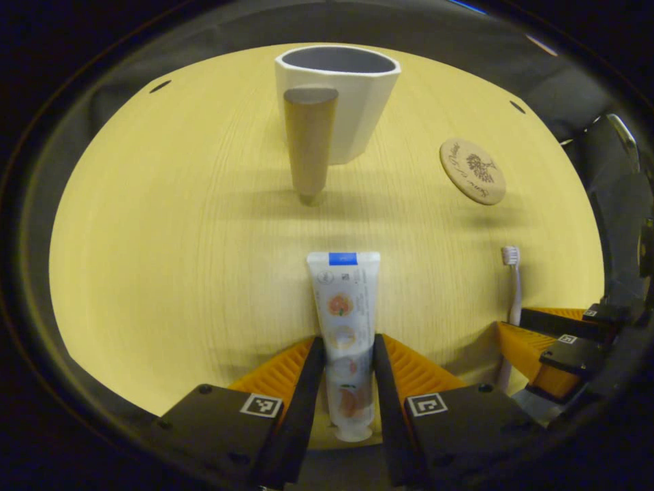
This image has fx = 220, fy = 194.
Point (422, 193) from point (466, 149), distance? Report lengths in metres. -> 0.112 m
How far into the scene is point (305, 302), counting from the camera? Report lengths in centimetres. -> 15.6 cm
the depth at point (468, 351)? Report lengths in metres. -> 0.153 m
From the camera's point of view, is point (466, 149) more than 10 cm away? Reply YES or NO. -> YES
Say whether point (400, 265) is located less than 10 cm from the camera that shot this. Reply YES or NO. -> NO
